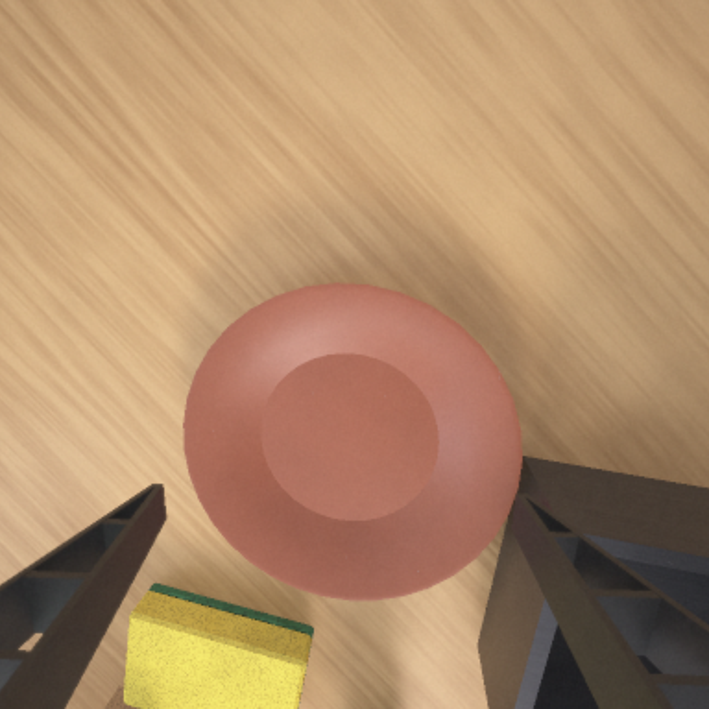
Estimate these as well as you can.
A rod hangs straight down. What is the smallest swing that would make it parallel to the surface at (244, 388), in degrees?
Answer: 63°.
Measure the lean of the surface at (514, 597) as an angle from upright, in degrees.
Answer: 0°.
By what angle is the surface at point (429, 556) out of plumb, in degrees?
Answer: 63°.
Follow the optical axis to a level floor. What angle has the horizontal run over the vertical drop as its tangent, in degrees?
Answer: 14°.
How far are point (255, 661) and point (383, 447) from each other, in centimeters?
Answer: 13.9 centimeters.
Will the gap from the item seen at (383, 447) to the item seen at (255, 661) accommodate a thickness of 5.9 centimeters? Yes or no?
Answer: No.
